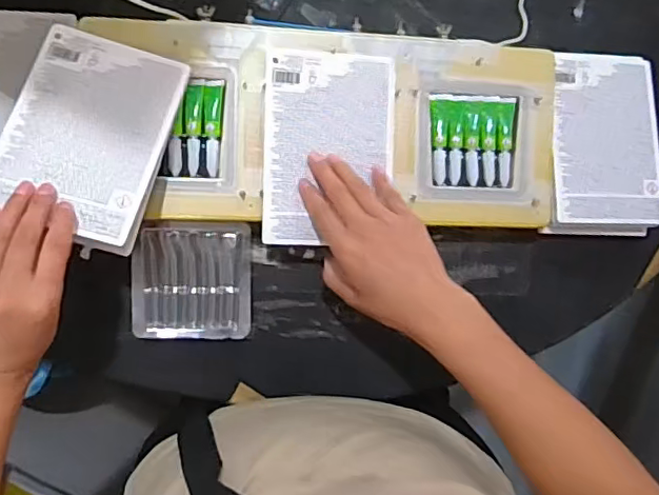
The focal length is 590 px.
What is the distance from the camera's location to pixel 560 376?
1364 mm

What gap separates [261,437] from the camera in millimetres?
470

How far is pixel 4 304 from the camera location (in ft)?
1.260

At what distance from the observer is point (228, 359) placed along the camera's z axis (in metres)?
0.552

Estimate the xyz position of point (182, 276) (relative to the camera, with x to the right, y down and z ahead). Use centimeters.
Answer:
(-13.3, 2.6, 53.7)

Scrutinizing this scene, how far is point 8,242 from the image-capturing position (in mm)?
404

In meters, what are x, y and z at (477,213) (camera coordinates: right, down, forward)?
(0.138, -0.032, 0.550)

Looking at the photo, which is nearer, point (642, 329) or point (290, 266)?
point (290, 266)

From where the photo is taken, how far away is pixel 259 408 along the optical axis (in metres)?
0.524

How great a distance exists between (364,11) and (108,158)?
28.1 cm

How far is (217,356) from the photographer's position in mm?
550

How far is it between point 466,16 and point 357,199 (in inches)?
9.63

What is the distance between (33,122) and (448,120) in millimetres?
352

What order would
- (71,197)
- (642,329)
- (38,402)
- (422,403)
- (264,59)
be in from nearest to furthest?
(71,197) < (264,59) < (422,403) < (38,402) < (642,329)

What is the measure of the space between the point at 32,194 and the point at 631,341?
1.384 m

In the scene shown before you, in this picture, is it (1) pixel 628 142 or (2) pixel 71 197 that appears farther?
(1) pixel 628 142

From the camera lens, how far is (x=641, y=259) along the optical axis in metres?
0.618

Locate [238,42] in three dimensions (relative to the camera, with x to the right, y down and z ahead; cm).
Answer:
(-7.9, -17.7, 51.1)

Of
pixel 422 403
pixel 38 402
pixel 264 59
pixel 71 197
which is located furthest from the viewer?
pixel 38 402

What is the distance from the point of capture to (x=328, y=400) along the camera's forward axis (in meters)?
0.538

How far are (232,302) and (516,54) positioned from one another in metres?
0.348

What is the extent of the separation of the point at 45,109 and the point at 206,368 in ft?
0.854

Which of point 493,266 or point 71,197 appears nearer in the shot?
point 71,197
